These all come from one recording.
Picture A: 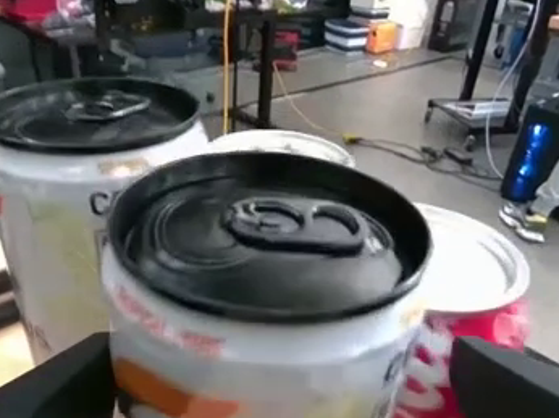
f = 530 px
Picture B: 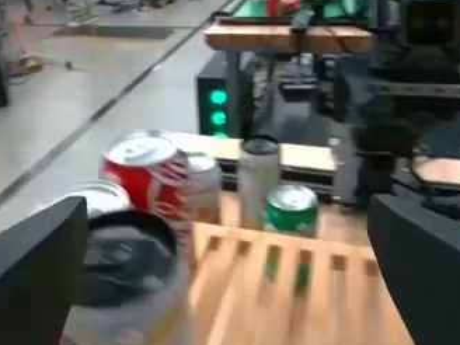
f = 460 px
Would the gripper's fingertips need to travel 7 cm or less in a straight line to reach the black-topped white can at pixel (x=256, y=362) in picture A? Yes.
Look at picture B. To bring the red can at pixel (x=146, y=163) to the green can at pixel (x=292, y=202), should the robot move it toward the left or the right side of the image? Right.
